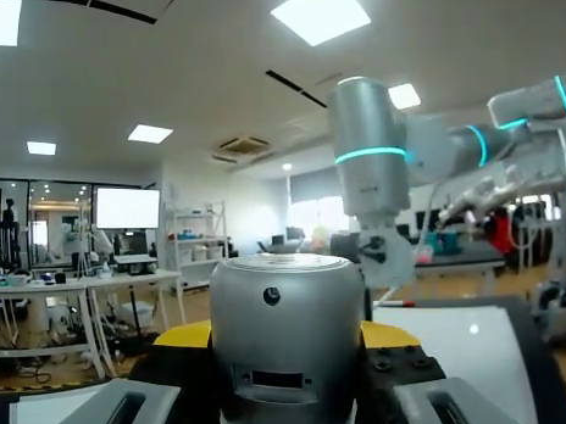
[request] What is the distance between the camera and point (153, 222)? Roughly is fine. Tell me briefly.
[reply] 7 feet or so.
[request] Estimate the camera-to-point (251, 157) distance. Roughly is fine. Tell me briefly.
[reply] It's roughly 17 feet from the lens.
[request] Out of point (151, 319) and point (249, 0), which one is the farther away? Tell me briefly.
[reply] Point (151, 319) is further away.
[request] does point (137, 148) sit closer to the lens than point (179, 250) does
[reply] yes
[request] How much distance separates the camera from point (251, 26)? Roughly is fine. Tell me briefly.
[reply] Roughly 6 feet.
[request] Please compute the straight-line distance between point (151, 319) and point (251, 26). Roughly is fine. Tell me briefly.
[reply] My estimate is 10 feet.
